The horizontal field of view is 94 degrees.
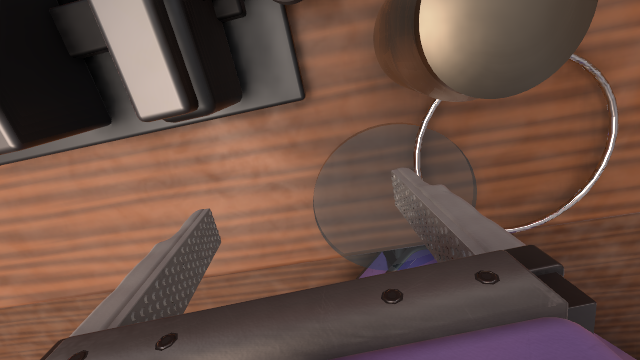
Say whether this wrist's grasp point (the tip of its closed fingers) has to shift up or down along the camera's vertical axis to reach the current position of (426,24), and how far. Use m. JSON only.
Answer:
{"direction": "up", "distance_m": 0.088}

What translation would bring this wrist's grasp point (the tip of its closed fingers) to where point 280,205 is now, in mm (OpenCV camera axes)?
(-32, 10, 130)

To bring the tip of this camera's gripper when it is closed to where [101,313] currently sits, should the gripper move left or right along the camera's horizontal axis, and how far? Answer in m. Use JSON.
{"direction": "left", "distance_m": 0.063}

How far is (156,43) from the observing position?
0.539 ft

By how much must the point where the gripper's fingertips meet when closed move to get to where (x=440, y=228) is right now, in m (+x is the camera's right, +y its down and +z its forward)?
(0.055, 0.002, -0.071)

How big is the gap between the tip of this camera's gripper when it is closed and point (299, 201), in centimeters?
12.8

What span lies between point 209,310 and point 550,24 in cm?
17.2

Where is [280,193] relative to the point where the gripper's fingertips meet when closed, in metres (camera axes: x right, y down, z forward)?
(-0.031, -0.003, 0.125)

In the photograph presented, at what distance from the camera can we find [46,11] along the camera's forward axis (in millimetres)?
227

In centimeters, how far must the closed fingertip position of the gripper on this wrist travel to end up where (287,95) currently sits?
11.8

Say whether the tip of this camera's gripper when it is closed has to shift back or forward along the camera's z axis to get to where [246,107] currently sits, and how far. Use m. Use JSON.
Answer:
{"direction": "forward", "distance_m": 0.080}

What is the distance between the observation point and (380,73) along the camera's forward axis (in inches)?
10.35

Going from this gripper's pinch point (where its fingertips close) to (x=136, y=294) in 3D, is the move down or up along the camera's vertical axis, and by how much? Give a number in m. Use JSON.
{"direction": "down", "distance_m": 0.024}

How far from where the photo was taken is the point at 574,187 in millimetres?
293

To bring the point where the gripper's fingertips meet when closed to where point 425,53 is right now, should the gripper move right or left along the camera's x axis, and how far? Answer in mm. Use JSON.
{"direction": "right", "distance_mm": 60}

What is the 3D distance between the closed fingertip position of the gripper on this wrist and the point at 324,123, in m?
0.119

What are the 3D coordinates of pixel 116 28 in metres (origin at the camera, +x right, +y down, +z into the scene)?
(-0.110, -0.082, 0.162)

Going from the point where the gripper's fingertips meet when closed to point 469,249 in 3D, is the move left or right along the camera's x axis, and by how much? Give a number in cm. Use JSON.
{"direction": "right", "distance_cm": 5.6}

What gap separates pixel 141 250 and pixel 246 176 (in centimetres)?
15.9

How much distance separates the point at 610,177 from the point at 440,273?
33.3 cm
